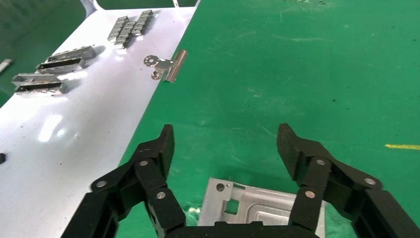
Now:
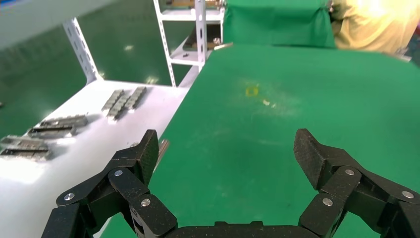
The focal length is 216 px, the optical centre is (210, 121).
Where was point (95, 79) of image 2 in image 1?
[95, 10]
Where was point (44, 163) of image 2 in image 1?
[60, 96]
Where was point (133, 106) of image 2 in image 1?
[142, 32]
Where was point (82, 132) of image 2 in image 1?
[92, 64]
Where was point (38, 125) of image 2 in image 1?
[46, 61]
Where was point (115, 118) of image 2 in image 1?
[124, 46]
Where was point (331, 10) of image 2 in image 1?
out of view
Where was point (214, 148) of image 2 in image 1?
[239, 52]
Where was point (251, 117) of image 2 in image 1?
[280, 15]
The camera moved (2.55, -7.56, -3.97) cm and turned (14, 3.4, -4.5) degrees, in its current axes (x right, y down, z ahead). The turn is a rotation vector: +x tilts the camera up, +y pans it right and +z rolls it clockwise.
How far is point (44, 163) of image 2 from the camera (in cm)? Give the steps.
Same point in image 1: (60, 96)
Lens distortion: small
With the camera's turn undone = (60, 96) rotated by (-14, -3.4, 4.5) degrees = (41, 136)
Shift in y = 136 - 163 = -27 px
Pixels from centre = 136 - 121 = 15 px
Depth = (focal length * move down - pixels from centre * move ahead) / shift = (216 * (-7.56) - 15 * (-3.97)) / (-27) = (-1632.96 - (-59.55)) / (-27) = -1573.41 / (-27) = 58.3 cm
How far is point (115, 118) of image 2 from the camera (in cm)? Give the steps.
Same point in image 1: (124, 46)
Lens distortion: small
With the camera's turn undone = (124, 46) rotated by (-14, -3.4, 4.5) degrees = (118, 94)
Shift in y = 94 - 118 = -24 px
Pixels from centre = 94 - 121 = -27 px
Depth = (focal length * move down - pixels from centre * move ahead) / shift = (216 * (-7.56) - (-27) * (-3.97)) / (-24) = (-1632.96 - 107.19) / (-24) = -1740.15 / (-24) = 72.5 cm
